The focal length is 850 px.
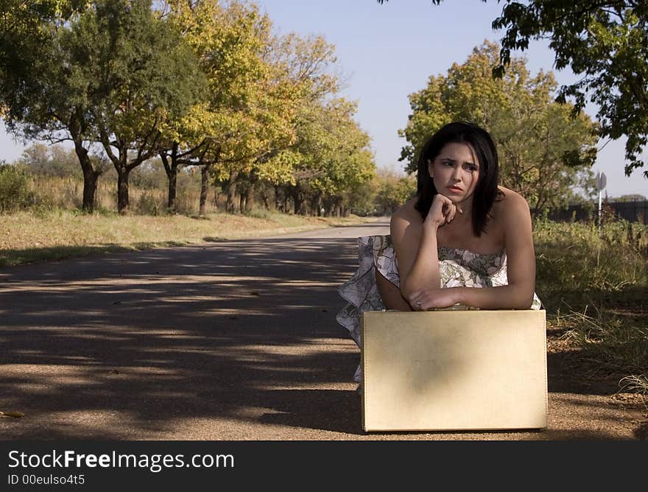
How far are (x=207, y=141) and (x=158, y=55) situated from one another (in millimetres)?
7985

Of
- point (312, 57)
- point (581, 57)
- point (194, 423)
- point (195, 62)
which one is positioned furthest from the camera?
point (312, 57)

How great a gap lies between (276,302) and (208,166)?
32.6 m

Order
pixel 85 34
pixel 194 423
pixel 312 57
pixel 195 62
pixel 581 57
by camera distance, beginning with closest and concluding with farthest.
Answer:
1. pixel 194 423
2. pixel 581 57
3. pixel 85 34
4. pixel 195 62
5. pixel 312 57

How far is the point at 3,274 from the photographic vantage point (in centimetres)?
1388

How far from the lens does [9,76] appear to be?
26.9 metres

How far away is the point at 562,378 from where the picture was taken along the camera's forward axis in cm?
600

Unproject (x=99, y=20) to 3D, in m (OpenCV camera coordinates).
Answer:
(-7.91, -7.96, 29.88)

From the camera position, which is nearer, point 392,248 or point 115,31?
point 392,248

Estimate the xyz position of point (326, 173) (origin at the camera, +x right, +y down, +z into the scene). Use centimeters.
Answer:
(21, -593, 6925)

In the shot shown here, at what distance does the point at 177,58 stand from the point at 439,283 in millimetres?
29348

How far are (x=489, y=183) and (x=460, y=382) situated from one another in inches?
40.9

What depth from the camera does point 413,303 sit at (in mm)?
4246

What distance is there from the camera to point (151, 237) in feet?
91.1

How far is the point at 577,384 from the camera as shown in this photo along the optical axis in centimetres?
576

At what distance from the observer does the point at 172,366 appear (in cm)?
629

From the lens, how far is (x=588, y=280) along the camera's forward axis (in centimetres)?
1127

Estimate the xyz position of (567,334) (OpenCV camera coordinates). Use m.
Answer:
(2.12, 0.77, 7.37)

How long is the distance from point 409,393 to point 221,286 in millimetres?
8368

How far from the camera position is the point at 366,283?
16.3 feet

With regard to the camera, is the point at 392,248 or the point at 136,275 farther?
the point at 136,275

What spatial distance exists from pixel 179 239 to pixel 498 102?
23.3 m

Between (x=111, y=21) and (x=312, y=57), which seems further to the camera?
(x=312, y=57)
